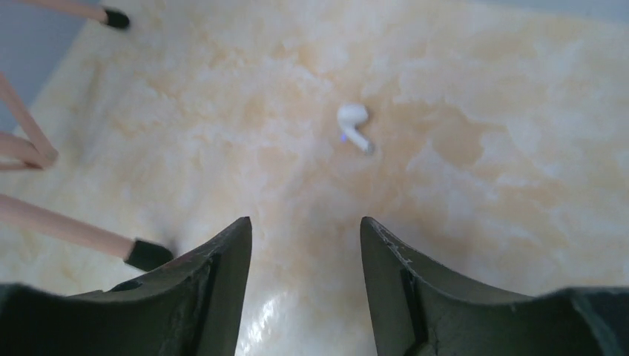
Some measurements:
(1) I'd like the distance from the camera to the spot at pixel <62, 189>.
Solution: Somewhere near 30.9 cm.
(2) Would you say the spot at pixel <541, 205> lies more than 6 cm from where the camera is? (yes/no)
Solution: Yes
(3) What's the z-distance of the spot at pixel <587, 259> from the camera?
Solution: Its depth is about 12.9 cm.
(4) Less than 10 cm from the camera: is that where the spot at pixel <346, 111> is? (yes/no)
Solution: No
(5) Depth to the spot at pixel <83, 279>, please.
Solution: Its depth is about 25.6 cm.
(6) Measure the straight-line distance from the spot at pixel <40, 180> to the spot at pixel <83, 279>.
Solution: I'd say 14.9 cm.
